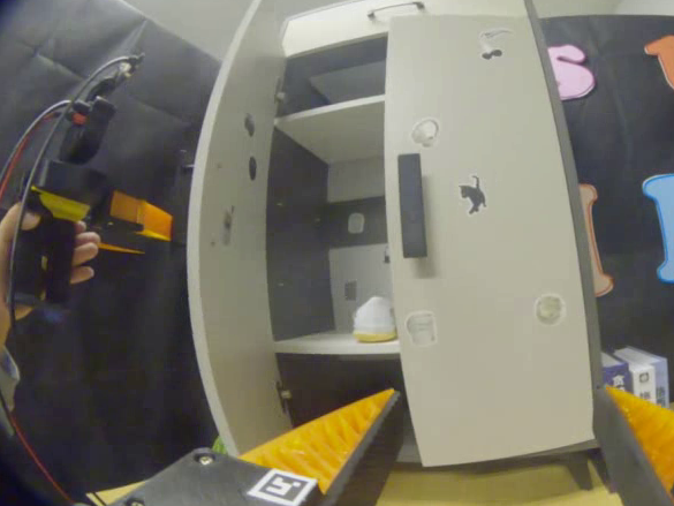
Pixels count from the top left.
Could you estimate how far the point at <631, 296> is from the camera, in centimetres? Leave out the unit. 66.5
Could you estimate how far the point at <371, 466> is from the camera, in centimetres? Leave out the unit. 10.9
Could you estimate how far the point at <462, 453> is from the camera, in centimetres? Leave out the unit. 44.6
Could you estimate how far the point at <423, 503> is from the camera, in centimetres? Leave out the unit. 49.7
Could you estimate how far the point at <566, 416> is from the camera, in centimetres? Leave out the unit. 39.2
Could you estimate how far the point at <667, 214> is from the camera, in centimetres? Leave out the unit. 61.5
